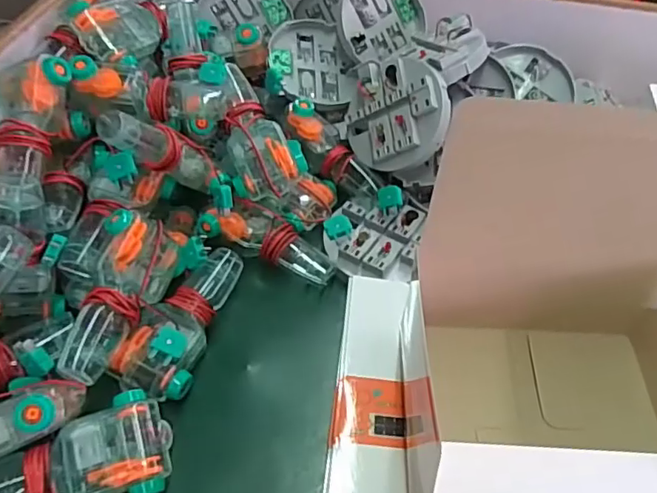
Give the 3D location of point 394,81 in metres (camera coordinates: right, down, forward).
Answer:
(0.060, -0.150, 0.493)

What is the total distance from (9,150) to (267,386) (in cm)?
25.9

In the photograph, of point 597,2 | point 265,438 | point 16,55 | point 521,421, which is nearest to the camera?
point 521,421

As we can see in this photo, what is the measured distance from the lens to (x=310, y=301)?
1.532ft

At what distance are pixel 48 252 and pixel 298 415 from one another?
0.693ft

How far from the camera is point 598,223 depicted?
32.1cm

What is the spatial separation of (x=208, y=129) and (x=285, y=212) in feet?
0.330

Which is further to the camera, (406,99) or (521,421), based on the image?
(406,99)

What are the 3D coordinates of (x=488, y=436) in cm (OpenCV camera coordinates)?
(10.5, 12.4, 35.9)

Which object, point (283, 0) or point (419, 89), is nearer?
point (419, 89)

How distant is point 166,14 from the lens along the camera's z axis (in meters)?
0.502

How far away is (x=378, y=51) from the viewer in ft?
1.883

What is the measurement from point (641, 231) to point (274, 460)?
0.940 ft

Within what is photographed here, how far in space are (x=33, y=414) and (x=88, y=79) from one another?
25.4 cm

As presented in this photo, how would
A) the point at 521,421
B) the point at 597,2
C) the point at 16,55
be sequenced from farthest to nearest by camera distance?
the point at 597,2, the point at 16,55, the point at 521,421

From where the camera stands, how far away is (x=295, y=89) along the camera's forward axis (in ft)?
1.798

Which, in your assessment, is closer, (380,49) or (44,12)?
(44,12)

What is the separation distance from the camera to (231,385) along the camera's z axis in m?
0.415

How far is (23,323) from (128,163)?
0.481 feet

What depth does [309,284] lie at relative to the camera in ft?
1.538

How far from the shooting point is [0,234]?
0.363 metres

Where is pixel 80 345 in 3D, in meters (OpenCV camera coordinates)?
(-0.160, 0.064, 0.369)

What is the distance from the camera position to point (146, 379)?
403mm
